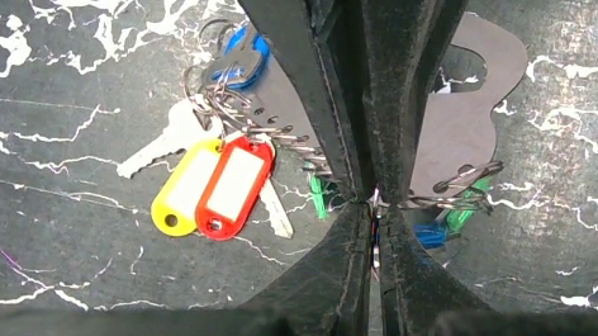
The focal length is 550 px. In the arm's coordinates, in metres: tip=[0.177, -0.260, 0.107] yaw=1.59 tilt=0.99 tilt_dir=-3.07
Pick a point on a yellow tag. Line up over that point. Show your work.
Yellow tag: pixel (174, 203)
Going straight down, the gripper lands at: (390, 207)
Error right in the picture ≈ -0.096 m
Error up in the picture ≈ 0.002 m
Picture right, in the arm's axes = (cos(yaw), sin(yaw)) = (cos(1.59), sin(1.59)) = (-0.019, 1.000)
Picture up, in the arm's axes = (-sin(yaw), cos(yaw)) = (-1.000, -0.019)
Move = error right × picture right + error up × picture up = -0.096 × (-0.019, 1.000) + 0.002 × (-1.000, -0.019) = (0.000, -0.096) m
Goal = tip + move = (0.177, -0.260) + (0.000, -0.096) = (0.177, -0.356) m
Length of the move = √(0.000² + (-0.096)²) = 0.096 m
Already lined up (within 0.02 m)? 0.096 ≥ 0.02, so no
